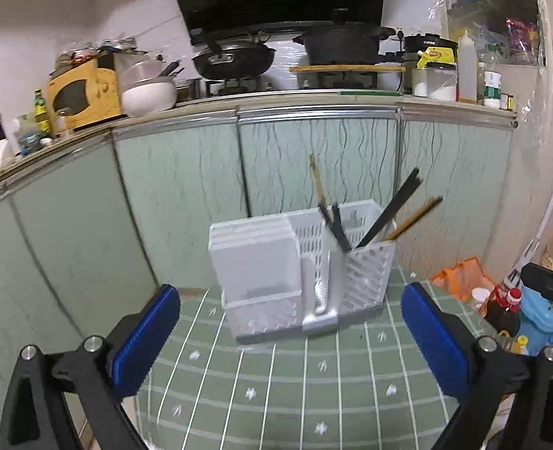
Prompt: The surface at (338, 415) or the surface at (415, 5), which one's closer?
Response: the surface at (338, 415)

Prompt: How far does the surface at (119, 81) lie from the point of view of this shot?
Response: approximately 84.2 cm

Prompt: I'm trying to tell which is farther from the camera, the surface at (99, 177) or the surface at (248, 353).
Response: the surface at (99, 177)

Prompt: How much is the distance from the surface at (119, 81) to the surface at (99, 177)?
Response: approximately 45.8 cm

